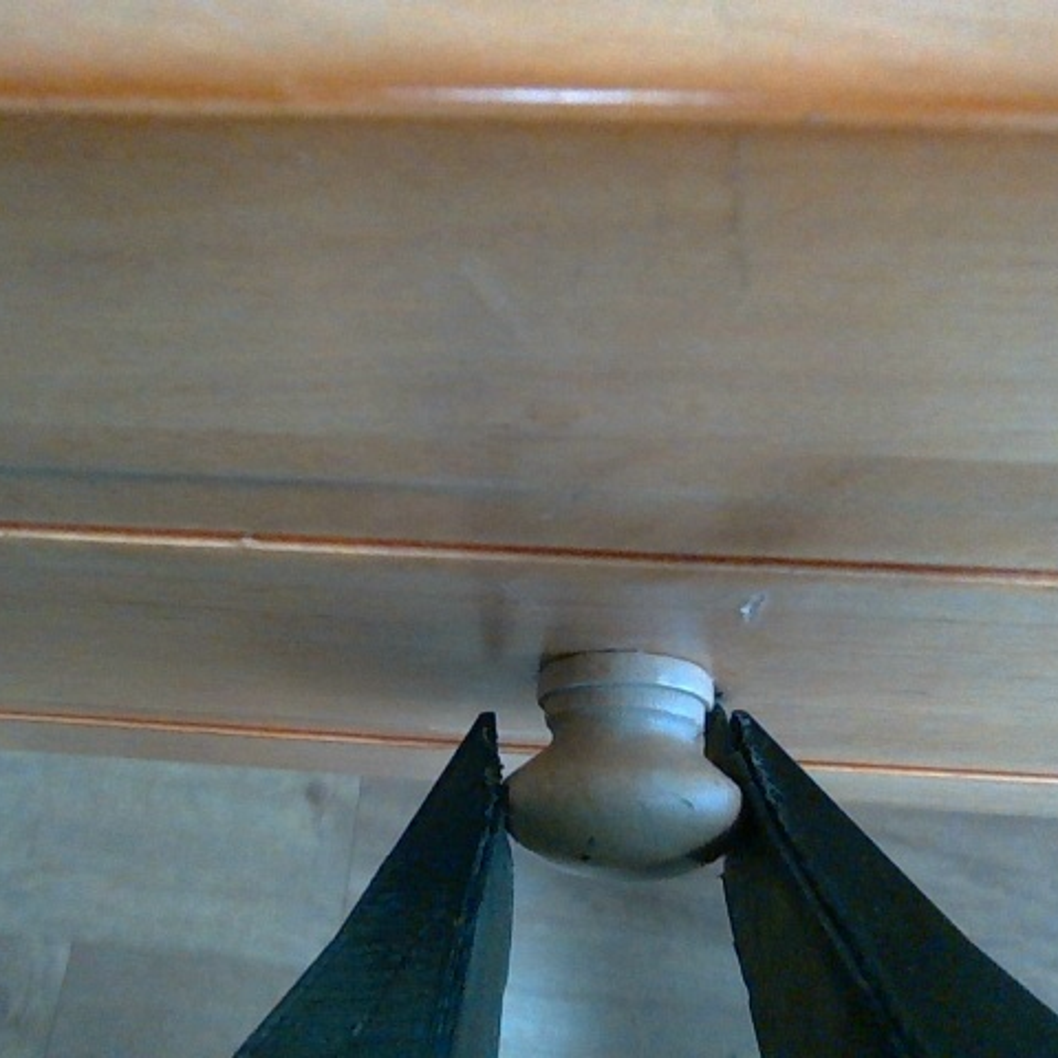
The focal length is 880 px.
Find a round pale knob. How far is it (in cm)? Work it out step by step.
Location: (624, 794)
Edge pixels: (623, 653), (623, 873)
Size in pixels = 873 - 653 = 220 px
Physical size ≈ 2.1 cm
Distance = focal length × physical size / size in pixels = 880 × 2.1 / 220 = 8.4 cm
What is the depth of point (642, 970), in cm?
40.1
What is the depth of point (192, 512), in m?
0.069
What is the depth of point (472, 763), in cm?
8.0
